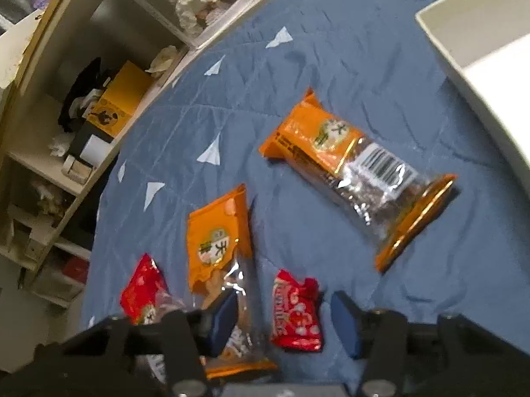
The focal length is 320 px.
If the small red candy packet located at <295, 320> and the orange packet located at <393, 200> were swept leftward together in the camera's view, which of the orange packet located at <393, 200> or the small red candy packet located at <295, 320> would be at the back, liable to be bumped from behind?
the orange packet
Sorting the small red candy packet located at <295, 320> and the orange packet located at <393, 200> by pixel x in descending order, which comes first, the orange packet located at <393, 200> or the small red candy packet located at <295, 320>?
the orange packet
